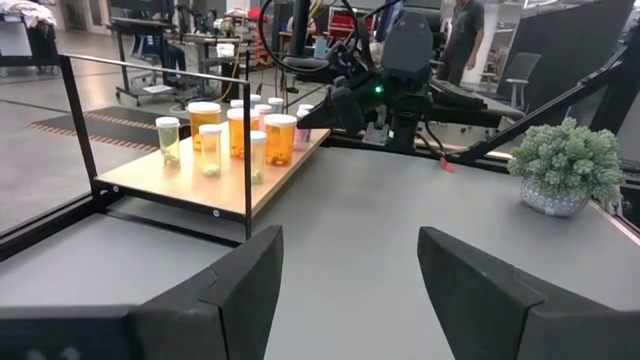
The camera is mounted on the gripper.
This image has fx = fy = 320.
Input: Tell me how far into the scene the orange bottles at x=278, y=139 sits, measured from the camera.
Output: 0.45 m.
Input: Which is farther away in this picture, the spot at x=52, y=175 or the spot at x=129, y=94?
Output: The spot at x=129, y=94.
Input: In this image, which is closer: the spot at x=15, y=189 or the spot at x=95, y=80?
Output: The spot at x=15, y=189.
Input: For the spot at x=497, y=322 and the spot at x=265, y=239, which is farther from the camera?
Output: The spot at x=265, y=239.
Input: So is the spot at x=108, y=333 further from the camera than 0.08 m, would you say? Return a boolean.
Output: False
Input: Work out how far the spot at x=497, y=322 is from the orange bottles at x=278, y=139.
Output: 0.41 m.
Input: I'd like to know the distance between the spot at x=15, y=189 and the spot at x=95, y=80.
Output: 3.32 m.
